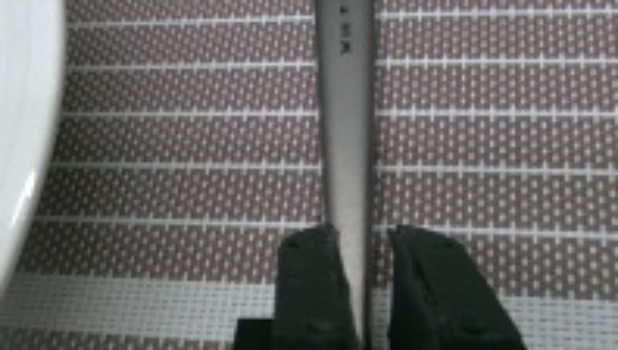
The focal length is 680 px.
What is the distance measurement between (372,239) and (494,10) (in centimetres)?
6.7

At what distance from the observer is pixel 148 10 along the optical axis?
0.535ft

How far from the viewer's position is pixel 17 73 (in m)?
0.111

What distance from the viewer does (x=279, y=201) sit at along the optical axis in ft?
0.431

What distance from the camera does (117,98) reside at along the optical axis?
0.496 ft

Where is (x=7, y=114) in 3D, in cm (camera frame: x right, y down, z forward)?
(-4.7, -0.9, 10.7)

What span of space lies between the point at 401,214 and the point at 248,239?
0.029 meters

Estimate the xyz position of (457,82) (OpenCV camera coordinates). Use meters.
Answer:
(0.030, -0.018, 0.139)

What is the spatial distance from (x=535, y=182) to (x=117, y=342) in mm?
82

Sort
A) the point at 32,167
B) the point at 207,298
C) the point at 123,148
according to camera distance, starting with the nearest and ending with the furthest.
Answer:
the point at 32,167, the point at 207,298, the point at 123,148

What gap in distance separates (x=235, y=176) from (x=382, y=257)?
42mm

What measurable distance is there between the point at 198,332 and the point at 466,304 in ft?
0.198

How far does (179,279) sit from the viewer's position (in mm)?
126

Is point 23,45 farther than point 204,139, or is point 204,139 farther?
point 204,139

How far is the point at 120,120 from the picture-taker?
0.148 metres

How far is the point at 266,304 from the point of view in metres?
0.121

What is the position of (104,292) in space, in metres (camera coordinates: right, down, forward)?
(-0.039, 0.022, 0.127)

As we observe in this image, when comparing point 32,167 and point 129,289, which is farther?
point 129,289

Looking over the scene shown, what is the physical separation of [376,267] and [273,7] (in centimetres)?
7.6

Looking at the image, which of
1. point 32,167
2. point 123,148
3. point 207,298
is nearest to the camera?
point 32,167

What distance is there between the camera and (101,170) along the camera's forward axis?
14.2 centimetres

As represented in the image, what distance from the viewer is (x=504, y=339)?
6.9 cm

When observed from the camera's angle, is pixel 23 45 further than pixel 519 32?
No
